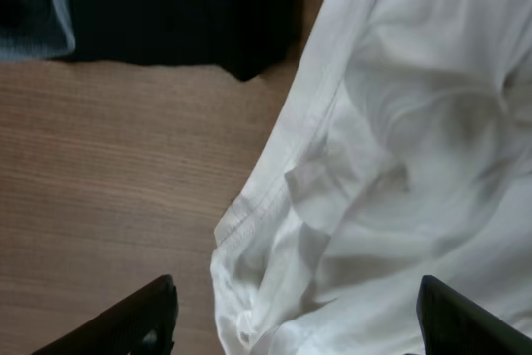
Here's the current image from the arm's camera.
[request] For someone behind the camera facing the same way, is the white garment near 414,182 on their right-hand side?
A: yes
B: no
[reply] A
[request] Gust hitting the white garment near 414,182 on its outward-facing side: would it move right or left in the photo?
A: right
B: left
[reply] B
